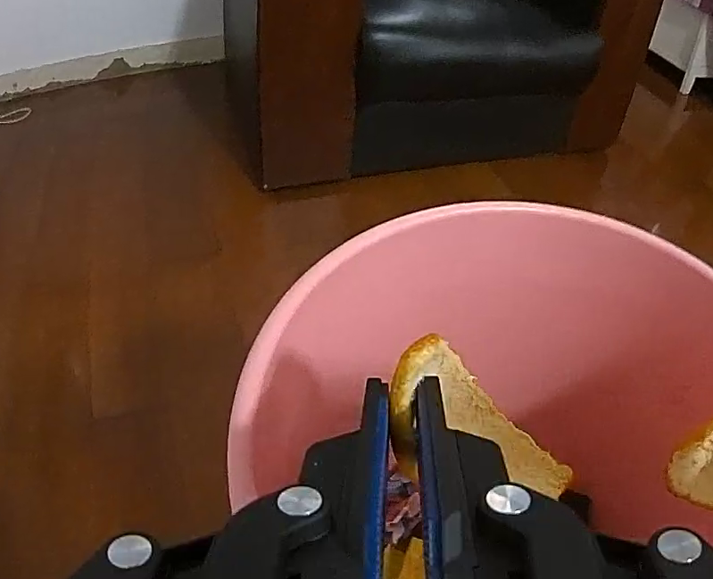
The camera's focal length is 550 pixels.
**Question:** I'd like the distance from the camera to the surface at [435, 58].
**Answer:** 936 mm

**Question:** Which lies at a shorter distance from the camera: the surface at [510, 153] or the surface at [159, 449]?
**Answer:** The surface at [159, 449]

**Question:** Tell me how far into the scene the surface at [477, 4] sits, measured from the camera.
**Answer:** 1031 mm

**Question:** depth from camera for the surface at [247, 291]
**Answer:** 910 mm

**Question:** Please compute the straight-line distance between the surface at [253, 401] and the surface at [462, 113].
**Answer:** 1025 mm

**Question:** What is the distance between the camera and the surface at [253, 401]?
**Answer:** 154 mm

